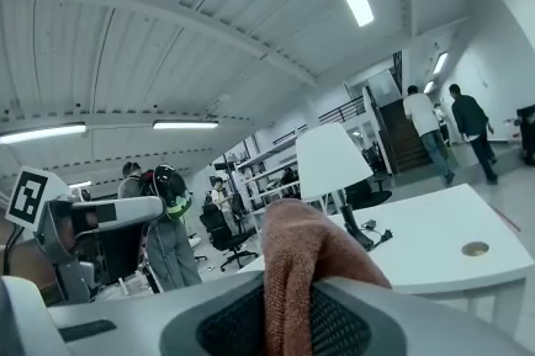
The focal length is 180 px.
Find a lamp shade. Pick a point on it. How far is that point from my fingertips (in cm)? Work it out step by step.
Where the fingertips would meet: at (275, 269), depth: about 10.7 cm
Lamp shade: at (332, 163), depth: about 45.4 cm
Forward = object depth - fingertip depth = 45.4 - 10.7 = 34.7 cm
Right of the fingertips: about 12.0 cm
Down from the fingertips: about -10.0 cm
Straight-line distance = sqrt(forward^2 + right^2 + down^2) = sqrt(34.7^2 + 12.0^2 + (-10.0)^2) = 38.1 cm
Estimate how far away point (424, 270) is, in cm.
30.8
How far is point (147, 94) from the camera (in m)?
2.17
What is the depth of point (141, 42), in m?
1.36
